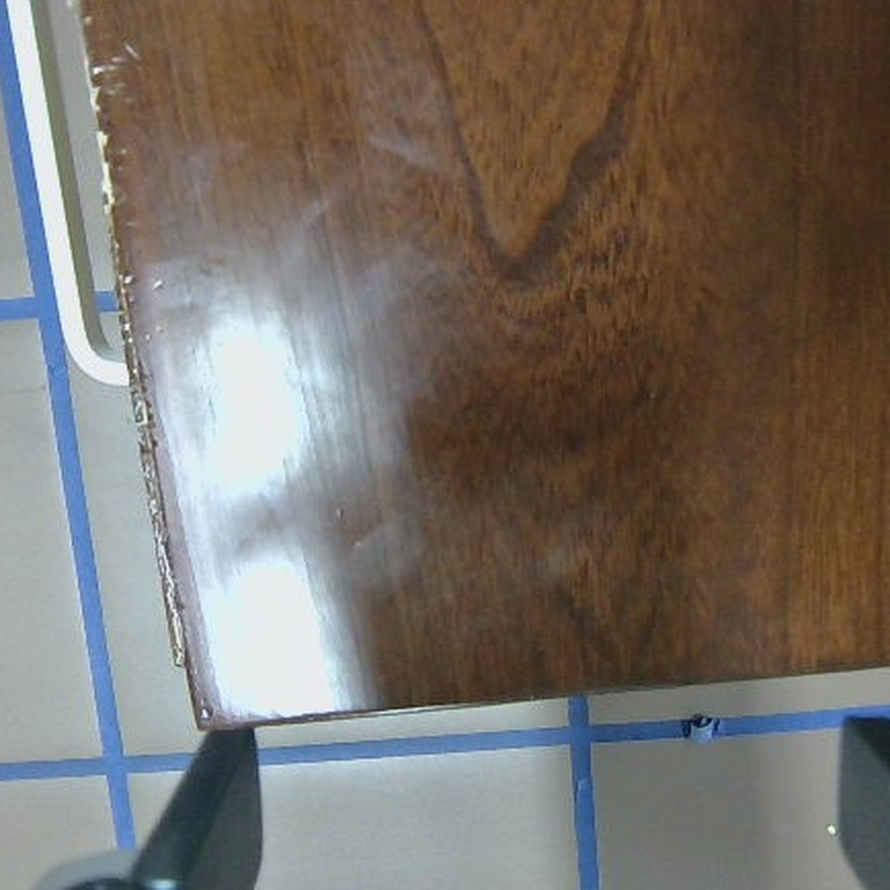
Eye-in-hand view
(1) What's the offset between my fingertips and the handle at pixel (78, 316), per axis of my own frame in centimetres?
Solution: Left by 13.6 cm, then up by 6.8 cm, then forward by 14.5 cm
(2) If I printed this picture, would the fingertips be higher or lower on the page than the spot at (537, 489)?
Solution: Lower
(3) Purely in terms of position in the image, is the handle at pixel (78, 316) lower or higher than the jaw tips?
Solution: Higher
